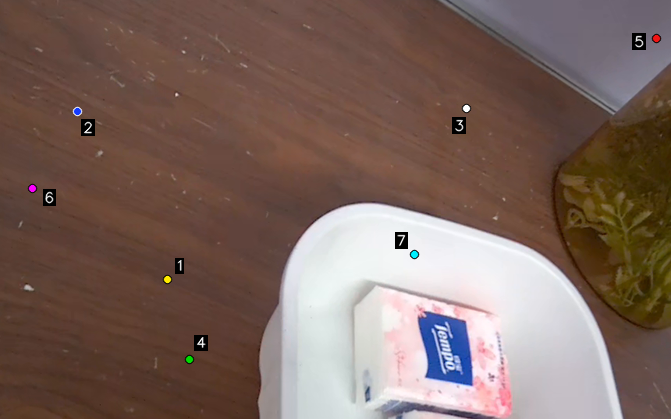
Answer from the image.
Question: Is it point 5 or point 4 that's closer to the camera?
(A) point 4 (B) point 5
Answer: (A) point 4

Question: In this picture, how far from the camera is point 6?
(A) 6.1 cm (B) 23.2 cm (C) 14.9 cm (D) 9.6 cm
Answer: (B) 23.2 cm

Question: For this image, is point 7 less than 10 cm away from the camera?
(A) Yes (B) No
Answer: (B) No

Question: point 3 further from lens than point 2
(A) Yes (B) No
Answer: (A) Yes

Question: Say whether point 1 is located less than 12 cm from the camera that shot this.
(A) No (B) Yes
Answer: (A) No

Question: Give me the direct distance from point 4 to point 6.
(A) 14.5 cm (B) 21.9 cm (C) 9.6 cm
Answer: (C) 9.6 cm

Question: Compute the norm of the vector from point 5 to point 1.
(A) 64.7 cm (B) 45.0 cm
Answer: (B) 45.0 cm

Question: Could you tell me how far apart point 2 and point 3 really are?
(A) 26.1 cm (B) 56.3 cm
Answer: (A) 26.1 cm

